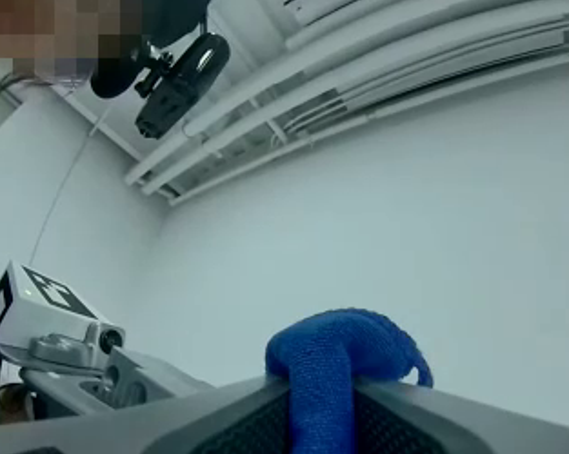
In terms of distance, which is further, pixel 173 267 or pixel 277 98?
pixel 173 267

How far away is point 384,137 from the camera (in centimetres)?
133.6

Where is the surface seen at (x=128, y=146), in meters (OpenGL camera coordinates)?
(-1.327, 0.682, -2.187)

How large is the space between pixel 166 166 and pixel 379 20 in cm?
192.5

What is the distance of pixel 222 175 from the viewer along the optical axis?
2.110 meters

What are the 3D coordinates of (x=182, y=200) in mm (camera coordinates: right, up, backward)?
(-930, 243, -2486)

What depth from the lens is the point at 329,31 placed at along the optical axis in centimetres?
117.4

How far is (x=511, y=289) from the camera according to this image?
2.021 ft

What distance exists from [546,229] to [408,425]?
3.171ft

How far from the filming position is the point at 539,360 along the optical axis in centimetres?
47.3

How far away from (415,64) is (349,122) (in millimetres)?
467

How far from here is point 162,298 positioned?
180.7cm

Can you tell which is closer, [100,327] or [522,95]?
[100,327]

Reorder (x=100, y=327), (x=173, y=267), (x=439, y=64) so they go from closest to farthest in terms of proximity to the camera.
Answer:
1. (x=100, y=327)
2. (x=439, y=64)
3. (x=173, y=267)

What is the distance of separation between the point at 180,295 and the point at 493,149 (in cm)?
184.6

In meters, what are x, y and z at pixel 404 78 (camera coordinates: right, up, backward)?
(0.614, 0.803, -1.280)

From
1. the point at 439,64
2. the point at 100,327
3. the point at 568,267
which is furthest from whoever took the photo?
the point at 439,64

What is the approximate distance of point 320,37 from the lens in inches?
47.05

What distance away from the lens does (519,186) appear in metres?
0.760

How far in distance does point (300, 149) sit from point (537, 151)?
1.314m

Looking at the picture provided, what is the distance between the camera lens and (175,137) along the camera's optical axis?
181.2 centimetres

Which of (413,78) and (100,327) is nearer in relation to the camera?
(100,327)

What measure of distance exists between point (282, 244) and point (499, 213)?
94.8 cm
